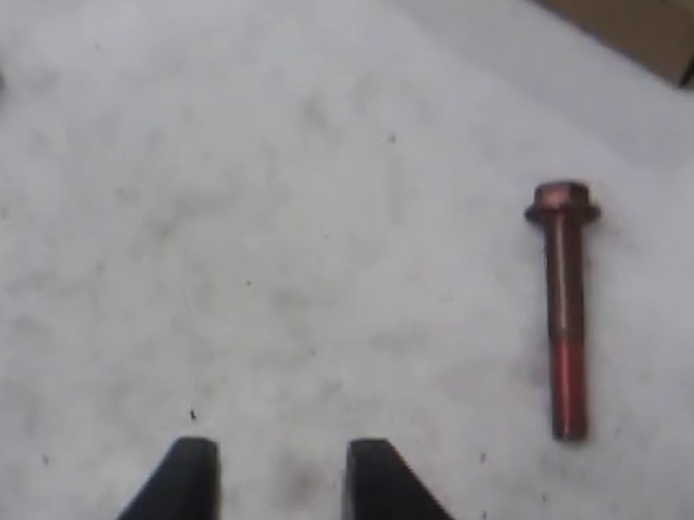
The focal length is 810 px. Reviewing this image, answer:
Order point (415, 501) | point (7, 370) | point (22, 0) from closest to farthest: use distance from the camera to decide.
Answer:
point (415, 501), point (7, 370), point (22, 0)

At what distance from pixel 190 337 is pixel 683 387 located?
0.142 meters

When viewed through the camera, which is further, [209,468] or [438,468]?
[438,468]

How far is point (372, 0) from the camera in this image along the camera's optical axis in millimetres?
280

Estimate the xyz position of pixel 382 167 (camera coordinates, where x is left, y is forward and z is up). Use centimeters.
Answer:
(-1.1, 26.0, 2.9)

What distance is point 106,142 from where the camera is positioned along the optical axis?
277mm

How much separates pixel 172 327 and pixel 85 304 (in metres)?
0.032

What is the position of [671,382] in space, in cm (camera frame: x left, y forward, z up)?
(-8.8, 22.8, -3.3)

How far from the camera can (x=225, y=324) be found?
0.819ft

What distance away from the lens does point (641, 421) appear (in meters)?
0.226

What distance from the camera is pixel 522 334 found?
23.7 cm

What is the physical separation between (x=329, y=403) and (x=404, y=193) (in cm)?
7.0

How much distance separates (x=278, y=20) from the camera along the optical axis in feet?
0.929

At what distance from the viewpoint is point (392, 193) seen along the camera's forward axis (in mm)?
256

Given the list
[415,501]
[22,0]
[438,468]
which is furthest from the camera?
[22,0]

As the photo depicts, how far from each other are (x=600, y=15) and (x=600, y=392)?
0.363 feet

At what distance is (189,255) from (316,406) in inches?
2.56

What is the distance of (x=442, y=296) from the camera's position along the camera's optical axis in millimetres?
244

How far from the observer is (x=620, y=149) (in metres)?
0.251

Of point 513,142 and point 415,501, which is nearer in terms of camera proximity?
point 415,501

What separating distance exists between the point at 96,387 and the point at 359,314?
3.37 inches

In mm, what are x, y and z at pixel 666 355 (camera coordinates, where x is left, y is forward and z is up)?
(-87, 231, -26)
